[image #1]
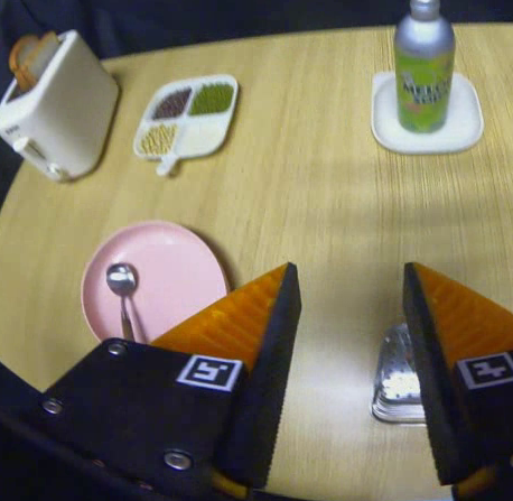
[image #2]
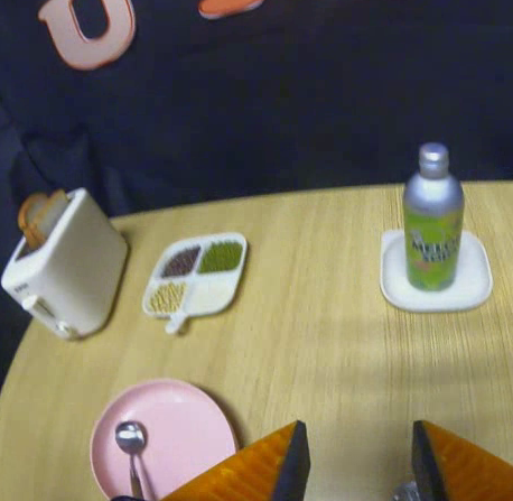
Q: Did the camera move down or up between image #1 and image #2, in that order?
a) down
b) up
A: b)
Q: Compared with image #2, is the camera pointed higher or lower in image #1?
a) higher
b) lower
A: b)
